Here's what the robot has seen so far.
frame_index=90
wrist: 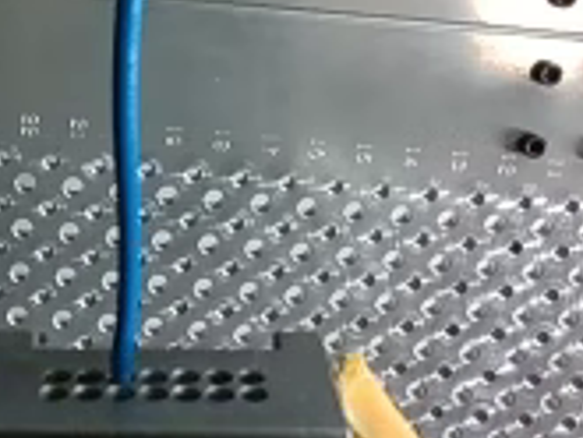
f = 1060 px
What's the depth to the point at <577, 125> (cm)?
46.2 cm.

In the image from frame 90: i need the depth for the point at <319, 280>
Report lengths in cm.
46.7 cm.

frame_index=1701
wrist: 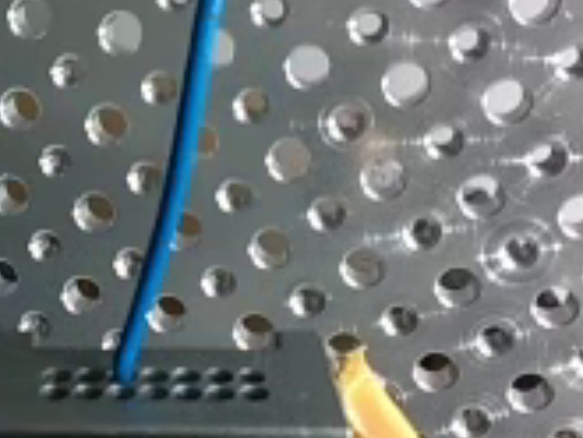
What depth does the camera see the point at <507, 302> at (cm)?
23.5 cm.

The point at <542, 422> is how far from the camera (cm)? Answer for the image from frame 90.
50.0 cm.

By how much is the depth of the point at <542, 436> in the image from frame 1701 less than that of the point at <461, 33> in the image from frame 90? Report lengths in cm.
20.1 cm.

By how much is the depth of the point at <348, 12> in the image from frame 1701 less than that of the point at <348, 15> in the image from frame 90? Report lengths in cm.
21.6 cm.

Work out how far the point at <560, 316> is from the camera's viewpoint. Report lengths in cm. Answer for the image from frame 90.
48.6 cm.

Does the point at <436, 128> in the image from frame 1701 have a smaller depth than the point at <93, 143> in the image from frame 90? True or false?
True.

